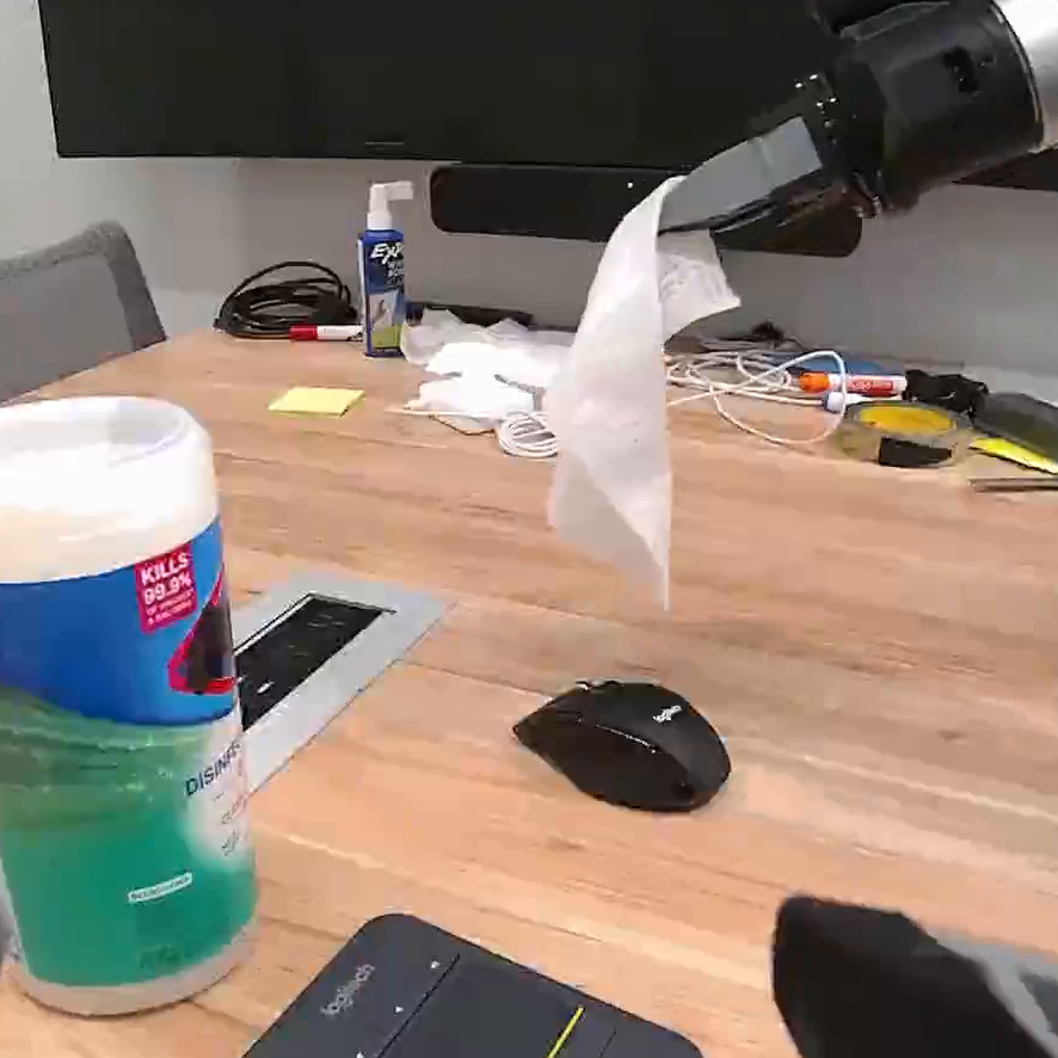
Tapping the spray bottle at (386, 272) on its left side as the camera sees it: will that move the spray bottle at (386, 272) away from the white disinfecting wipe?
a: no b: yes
a
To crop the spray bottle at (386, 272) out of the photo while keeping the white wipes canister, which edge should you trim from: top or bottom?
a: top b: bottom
a
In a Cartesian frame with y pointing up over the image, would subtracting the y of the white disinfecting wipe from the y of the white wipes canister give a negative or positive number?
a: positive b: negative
b
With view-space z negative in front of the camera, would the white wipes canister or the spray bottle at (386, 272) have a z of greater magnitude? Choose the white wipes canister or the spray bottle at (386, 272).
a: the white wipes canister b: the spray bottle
b
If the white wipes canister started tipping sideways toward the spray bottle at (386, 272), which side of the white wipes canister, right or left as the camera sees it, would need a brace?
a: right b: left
a
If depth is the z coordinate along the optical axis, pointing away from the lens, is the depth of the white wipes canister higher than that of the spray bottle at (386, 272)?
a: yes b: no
b
